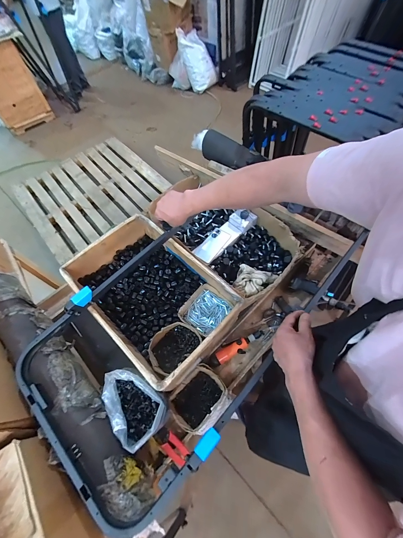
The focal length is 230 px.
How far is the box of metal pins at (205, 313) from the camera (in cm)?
79.2
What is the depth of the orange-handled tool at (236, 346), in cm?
80.1
